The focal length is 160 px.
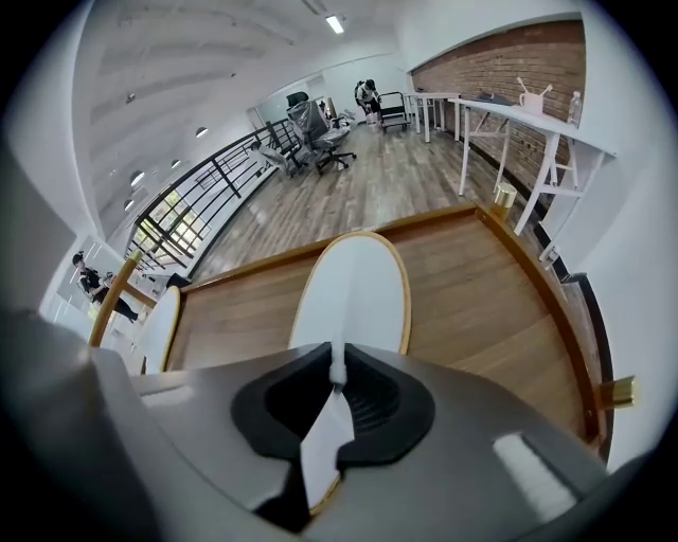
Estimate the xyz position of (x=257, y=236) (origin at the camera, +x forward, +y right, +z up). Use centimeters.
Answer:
(163.7, -89.0, 30.5)

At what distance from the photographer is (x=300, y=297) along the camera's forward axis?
17.5 centimetres

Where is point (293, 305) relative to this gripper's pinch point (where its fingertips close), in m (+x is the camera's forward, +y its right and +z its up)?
(0.065, -0.043, 0.007)

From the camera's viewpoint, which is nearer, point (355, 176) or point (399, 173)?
point (399, 173)

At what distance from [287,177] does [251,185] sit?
2.927ft

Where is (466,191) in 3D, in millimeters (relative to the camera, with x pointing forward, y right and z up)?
(1125, 1134, 652)

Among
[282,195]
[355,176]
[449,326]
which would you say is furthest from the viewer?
[282,195]

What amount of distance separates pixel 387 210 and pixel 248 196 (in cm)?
258.6

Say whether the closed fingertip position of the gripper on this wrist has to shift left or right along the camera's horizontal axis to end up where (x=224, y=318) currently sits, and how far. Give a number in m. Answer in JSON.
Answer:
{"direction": "left", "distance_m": 0.153}

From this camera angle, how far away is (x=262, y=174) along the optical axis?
10.412 ft

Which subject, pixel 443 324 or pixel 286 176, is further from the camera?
pixel 286 176

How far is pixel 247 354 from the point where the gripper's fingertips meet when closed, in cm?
11.4

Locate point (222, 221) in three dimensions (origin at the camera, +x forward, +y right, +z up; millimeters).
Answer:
(2204, -1867, 686)

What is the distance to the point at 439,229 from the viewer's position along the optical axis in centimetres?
17.4

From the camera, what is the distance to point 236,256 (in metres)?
1.55

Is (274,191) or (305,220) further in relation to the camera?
(274,191)

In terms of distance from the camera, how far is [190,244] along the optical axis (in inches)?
74.43

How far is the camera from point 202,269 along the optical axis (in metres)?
1.67

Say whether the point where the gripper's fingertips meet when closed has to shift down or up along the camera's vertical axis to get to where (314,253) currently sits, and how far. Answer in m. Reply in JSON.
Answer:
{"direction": "up", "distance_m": 0.067}

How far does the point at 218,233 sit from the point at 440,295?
9.106ft

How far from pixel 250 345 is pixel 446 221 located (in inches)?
10.86

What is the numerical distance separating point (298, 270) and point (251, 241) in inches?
66.90

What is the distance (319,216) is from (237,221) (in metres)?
1.49

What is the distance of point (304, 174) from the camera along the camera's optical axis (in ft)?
7.96

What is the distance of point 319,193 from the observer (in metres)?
1.81

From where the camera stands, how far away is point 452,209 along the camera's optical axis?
17.2cm

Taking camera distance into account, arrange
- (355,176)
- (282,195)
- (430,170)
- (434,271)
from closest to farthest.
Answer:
(434,271), (430,170), (355,176), (282,195)
